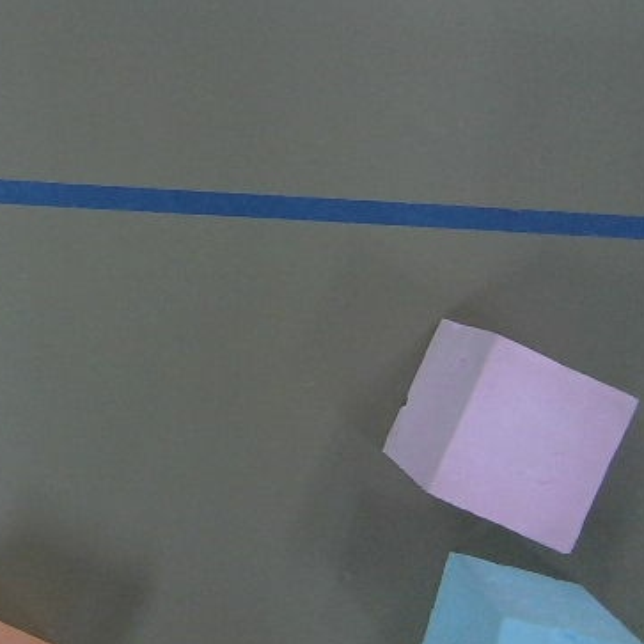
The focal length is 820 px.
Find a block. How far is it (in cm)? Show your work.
Position in the image: (506, 431)
Opposite edges: (411, 390), (603, 477)
Apparent span = sqrt((603 - 411)**2 + (477 - 390)**2) = 211 px
Actual span ~ 7.6 cm
Depth = focal length * actual span / apparent span = 820 * 7.6 / 211 = 29.5 cm
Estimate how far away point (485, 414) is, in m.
0.289
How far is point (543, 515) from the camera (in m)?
0.291
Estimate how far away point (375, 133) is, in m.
0.341
